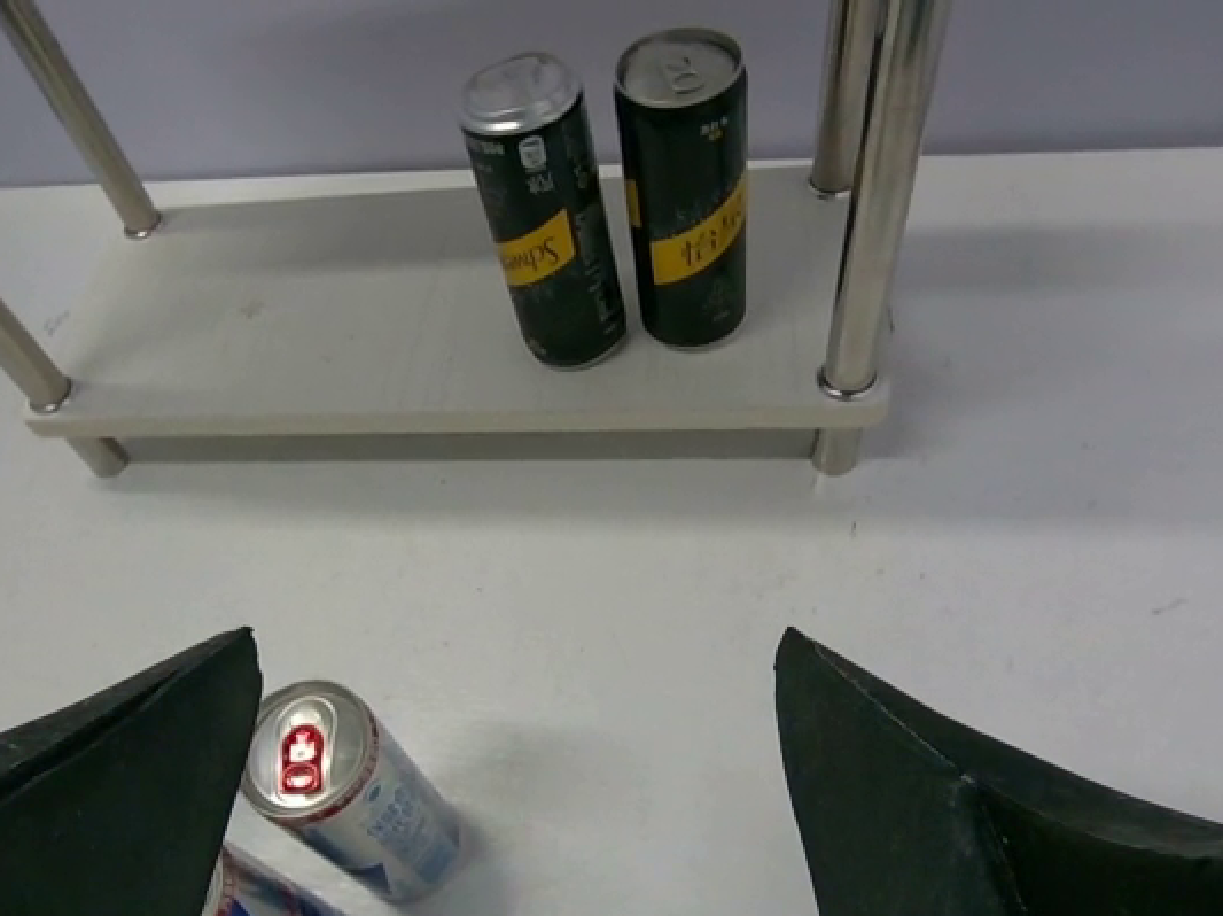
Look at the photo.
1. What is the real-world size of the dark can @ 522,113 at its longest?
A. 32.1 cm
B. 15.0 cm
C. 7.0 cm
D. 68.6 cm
B. 15.0 cm
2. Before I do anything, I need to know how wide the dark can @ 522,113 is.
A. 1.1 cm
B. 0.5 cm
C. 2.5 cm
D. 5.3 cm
D. 5.3 cm
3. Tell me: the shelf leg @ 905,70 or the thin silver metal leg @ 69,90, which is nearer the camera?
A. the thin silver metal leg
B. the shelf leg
B. the shelf leg
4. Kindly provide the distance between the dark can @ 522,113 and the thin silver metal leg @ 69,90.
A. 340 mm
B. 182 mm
A. 340 mm
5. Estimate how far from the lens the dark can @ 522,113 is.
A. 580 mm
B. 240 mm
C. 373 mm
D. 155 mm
C. 373 mm
